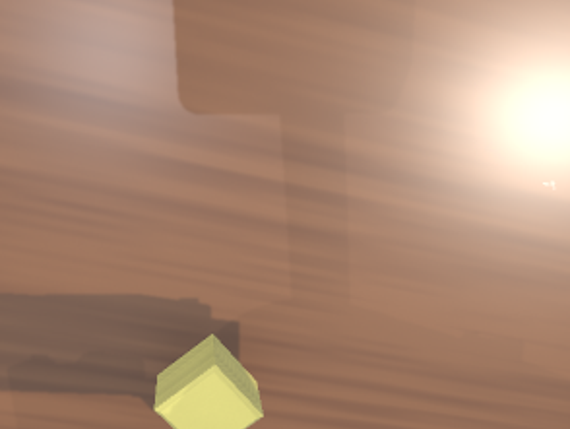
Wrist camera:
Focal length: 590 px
(1) What's the spatial distance between the surface at x=78, y=323 and the cube seen at x=208, y=396?
Solution: about 44 millimetres
(2) What depth does the camera see the surface at x=328, y=173 at?
Solution: about 163 millimetres
(3) the depth at the cube seen at x=208, y=396?
Solution: about 152 millimetres
(4) Compute the depth of the surface at x=51, y=171 in camera coordinates.
Solution: about 151 millimetres
(5) What's the 3D distance the surface at x=318, y=125 to the surface at x=51, y=171?
Solution: about 71 millimetres
(6) How distant is the surface at x=398, y=59 from the surface at x=22, y=183?
Solution: about 102 millimetres
(7) What's the depth of the surface at x=413, y=78 in this frame?
Solution: about 160 millimetres
(8) What's the depth of the surface at x=22, y=183 in this frame?
Solution: about 151 millimetres
